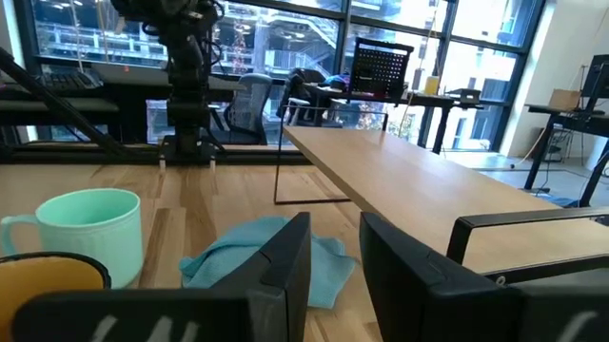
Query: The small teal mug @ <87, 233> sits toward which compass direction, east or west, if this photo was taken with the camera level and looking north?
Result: West
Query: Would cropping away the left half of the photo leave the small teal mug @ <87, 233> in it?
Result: No
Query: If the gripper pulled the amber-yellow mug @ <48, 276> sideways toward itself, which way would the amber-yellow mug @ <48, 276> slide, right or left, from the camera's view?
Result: Right
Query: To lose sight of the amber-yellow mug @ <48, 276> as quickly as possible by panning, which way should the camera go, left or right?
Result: Right
